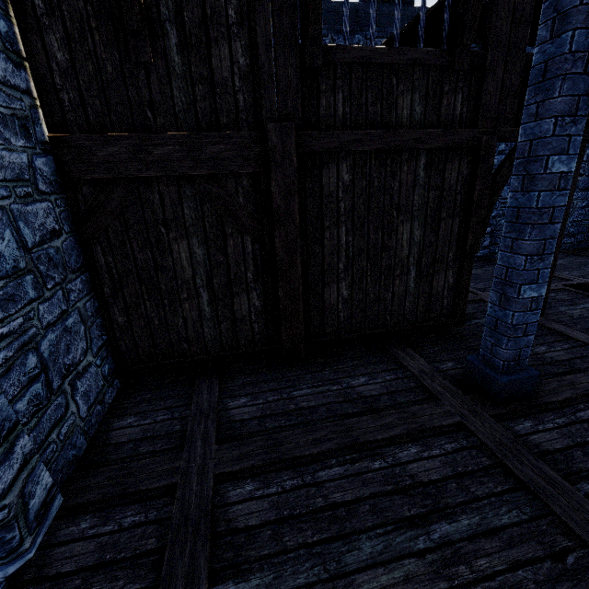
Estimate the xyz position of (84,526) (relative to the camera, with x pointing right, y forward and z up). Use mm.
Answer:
(-1714, 2400, -1894)

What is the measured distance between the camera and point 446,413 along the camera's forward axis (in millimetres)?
3338

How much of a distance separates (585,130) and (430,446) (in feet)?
17.0

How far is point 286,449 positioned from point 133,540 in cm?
140

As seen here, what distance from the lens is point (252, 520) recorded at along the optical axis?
7.82 feet

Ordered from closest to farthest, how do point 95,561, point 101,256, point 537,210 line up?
point 95,561, point 537,210, point 101,256

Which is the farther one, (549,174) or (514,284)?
(514,284)

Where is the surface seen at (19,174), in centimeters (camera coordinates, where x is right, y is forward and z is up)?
(-247, 265, 108)

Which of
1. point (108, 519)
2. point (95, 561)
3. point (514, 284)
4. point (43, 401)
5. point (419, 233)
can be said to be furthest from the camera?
point (419, 233)

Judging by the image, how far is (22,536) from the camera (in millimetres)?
1931

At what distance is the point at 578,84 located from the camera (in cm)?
248

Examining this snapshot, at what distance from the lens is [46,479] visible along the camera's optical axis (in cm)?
220

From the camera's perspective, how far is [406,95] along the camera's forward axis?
3.77m

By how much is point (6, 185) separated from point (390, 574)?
420cm

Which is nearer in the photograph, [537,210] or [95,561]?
[95,561]

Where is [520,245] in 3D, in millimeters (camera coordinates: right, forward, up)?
(2296, 2992, 500)

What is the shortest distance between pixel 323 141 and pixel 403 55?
4.57 ft

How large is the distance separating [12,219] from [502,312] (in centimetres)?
485

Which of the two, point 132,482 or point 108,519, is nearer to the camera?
point 108,519

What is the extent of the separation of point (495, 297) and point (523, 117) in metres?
1.81

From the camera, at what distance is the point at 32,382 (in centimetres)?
251

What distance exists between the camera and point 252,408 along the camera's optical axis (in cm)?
363

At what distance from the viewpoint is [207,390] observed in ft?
12.9
